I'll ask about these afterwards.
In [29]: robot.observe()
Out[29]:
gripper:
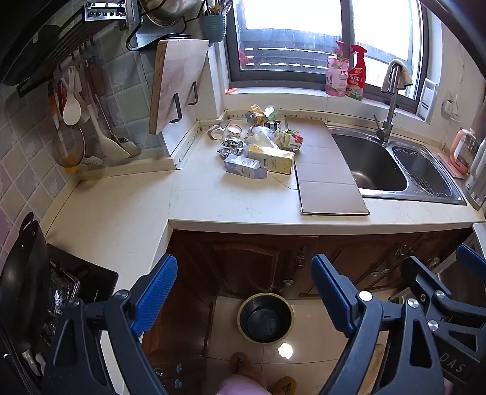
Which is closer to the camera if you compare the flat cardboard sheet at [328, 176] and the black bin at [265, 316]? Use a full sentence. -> From the camera's viewpoint, the closer of the flat cardboard sheet at [328, 176] and the black bin at [265, 316] is the flat cardboard sheet.
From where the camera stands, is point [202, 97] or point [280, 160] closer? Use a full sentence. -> Of the two, point [202, 97] and point [280, 160], the one nearest the camera is point [280, 160].
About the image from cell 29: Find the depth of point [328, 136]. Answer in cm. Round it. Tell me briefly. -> The depth at point [328, 136] is 61 centimeters.
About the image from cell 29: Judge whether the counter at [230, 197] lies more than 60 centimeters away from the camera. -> No.
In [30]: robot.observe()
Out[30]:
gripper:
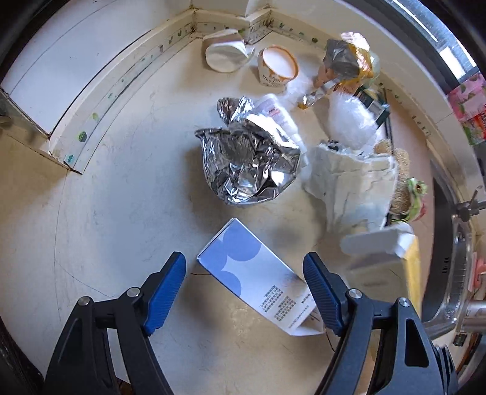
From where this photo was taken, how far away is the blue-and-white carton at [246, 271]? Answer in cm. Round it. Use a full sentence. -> Along the camera's viewing axis, the blue-and-white carton at [246, 271] is 11 centimeters out.
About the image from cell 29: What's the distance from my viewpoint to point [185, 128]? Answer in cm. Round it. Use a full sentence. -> From where the picture was taken, point [185, 128] is about 61 centimeters away.
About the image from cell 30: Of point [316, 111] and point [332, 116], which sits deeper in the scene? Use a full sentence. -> Comparing point [316, 111] with point [332, 116], the object at greater depth is point [316, 111].
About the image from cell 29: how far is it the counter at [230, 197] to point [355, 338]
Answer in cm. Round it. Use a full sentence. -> The distance of the counter at [230, 197] from point [355, 338] is about 40 centimeters.
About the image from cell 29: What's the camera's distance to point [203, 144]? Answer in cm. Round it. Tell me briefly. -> Measured from the camera, point [203, 144] is 63 centimeters away.
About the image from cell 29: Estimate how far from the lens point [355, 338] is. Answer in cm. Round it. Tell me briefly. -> The depth at point [355, 338] is 4 centimeters.
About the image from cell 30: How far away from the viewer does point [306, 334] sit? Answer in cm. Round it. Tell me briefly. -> Point [306, 334] has a depth from the camera of 10 centimeters.
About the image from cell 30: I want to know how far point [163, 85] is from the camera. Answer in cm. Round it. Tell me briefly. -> Looking through the camera, point [163, 85] is about 17 centimeters away.
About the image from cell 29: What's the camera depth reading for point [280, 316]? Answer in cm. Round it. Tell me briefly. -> The depth of point [280, 316] is 82 centimeters.
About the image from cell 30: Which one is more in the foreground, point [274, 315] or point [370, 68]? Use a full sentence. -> Between point [274, 315] and point [370, 68], the lens is nearest to point [274, 315].
